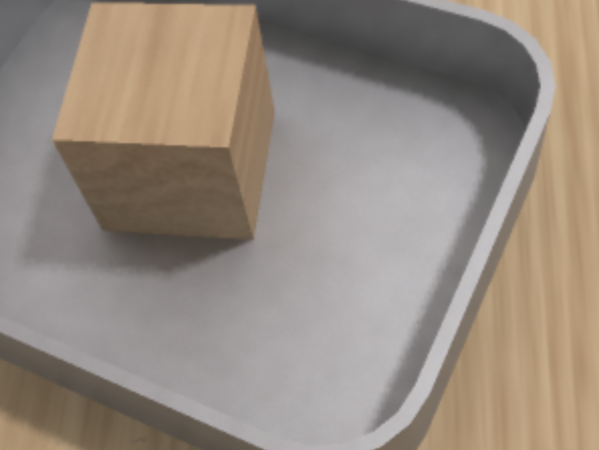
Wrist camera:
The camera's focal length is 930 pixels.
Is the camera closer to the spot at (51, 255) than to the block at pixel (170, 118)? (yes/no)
No.

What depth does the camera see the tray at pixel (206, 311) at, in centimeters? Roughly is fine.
That's 21 cm.

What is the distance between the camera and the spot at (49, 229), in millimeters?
223 mm or so.

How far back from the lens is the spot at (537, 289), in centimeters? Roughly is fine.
Depth: 21 cm.

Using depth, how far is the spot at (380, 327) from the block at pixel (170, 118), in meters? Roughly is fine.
Best guess: 0.06 m.

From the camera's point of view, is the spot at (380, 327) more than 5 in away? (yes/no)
Yes.

